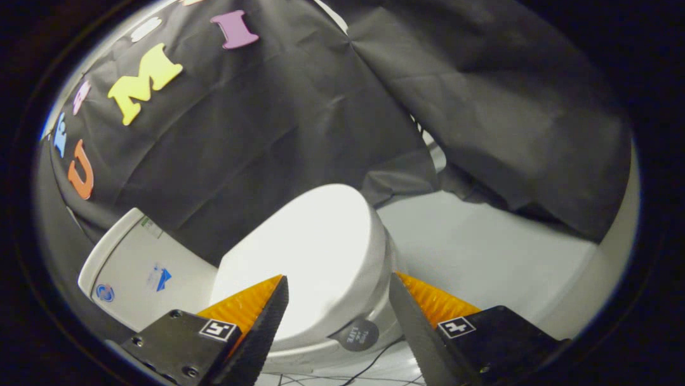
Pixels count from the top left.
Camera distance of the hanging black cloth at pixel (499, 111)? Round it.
~16 in
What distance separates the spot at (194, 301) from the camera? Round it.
~13 in
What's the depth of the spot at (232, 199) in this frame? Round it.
~37 in
